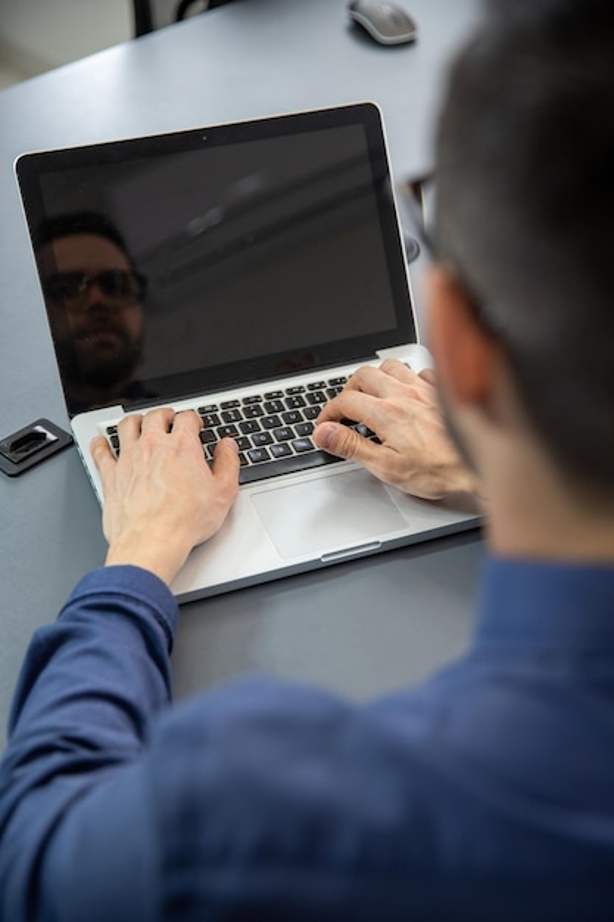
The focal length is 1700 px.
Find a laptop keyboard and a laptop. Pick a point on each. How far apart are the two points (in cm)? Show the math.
Laptop keyboard: at (268, 430), depth ≈ 146.1 cm
Laptop: at (237, 318), depth ≈ 150.8 cm
Offset in the image plane ≈ 10.4 cm
Depth offset = 150.8 - 146.1 = 4.7 cm
Distance = √(offset in the image plane² + depth offset²) = √(10.4² + 4.7²) = 11.4 cm
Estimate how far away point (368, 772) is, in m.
0.957
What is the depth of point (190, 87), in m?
2.046
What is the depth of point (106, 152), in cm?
146.5
